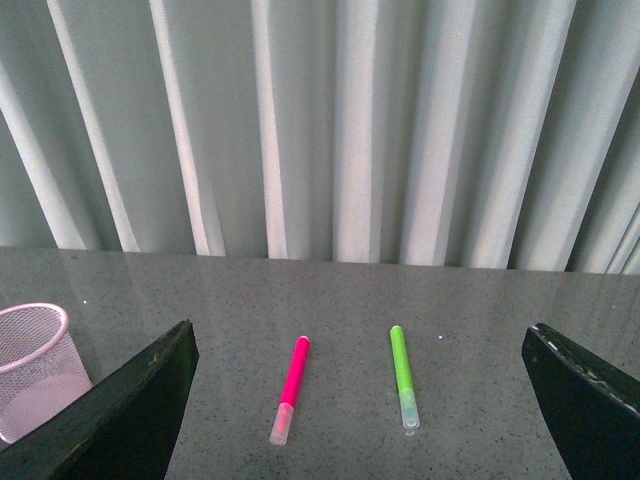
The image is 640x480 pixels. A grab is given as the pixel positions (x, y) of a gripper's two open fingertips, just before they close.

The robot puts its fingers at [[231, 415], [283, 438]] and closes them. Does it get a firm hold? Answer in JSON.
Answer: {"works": false, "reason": "finger_hits_object"}

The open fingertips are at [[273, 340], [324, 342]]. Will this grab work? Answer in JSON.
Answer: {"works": false, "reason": "slips"}

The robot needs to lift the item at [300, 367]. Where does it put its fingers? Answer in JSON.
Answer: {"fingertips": [[277, 385], [310, 389]]}

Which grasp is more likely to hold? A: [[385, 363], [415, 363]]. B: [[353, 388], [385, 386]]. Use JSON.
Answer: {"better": "A", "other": "misses"}

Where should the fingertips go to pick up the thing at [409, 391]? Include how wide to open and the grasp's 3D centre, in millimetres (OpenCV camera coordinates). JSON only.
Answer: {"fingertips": [[385, 374], [418, 375]], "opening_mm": 37, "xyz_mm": [89, 142, 435]}

